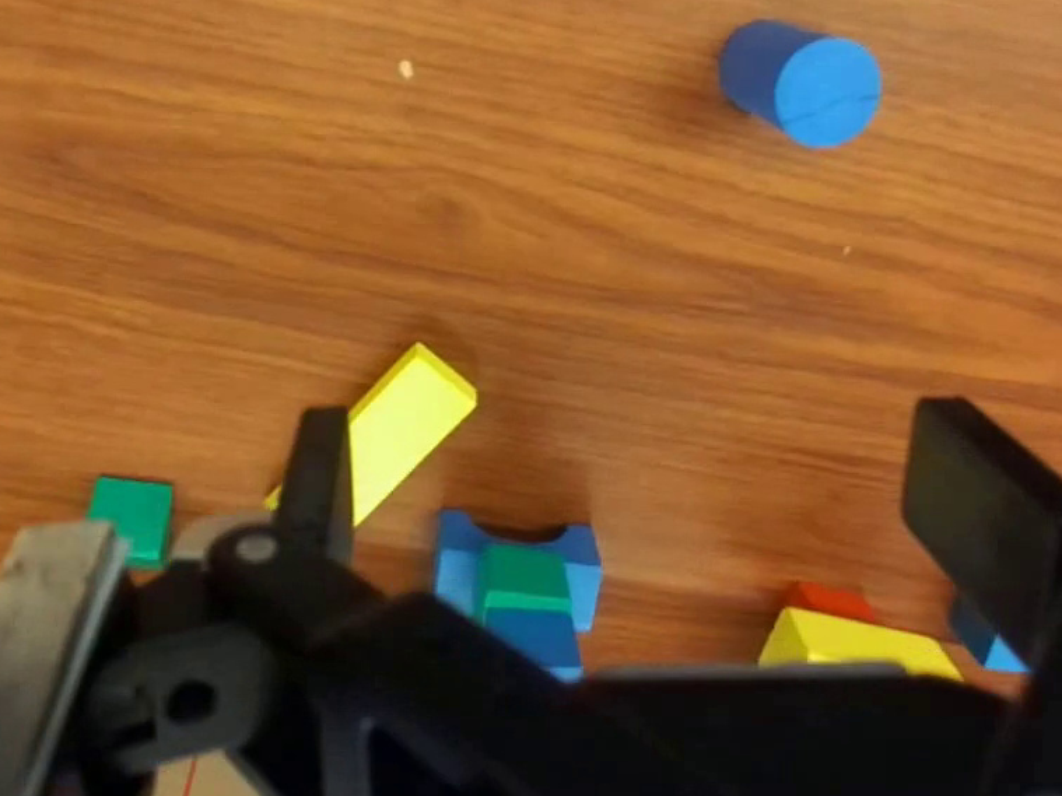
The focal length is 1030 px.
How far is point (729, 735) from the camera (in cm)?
8.8
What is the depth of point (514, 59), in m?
0.343
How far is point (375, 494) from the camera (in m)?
0.391
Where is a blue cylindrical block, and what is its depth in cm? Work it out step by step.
Position in the image: (799, 74)
Opposite edges: (786, 132), (811, 33)
Apparent span = √((811 - 786)² + (132 - 33)²) = 102 px
True span ≈ 2.8 cm
Depth = focal length · true span / apparent span = 1030 · 2.8 / 102 = 28.3 cm
